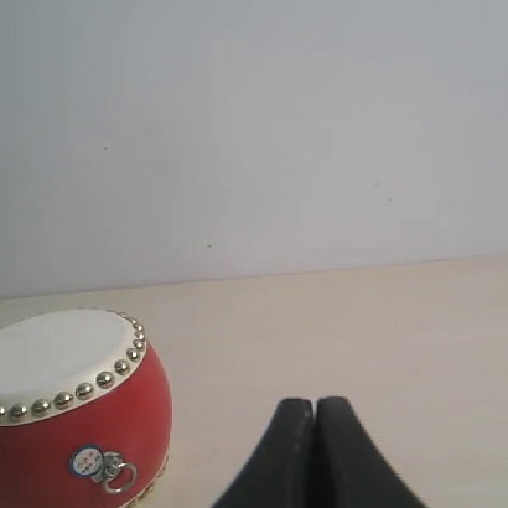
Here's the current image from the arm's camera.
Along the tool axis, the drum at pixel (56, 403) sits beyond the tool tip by 19.5 centimeters.
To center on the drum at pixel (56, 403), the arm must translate left.
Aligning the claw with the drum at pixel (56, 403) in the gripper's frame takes 13.9 centimeters left and 11.3 centimeters down.
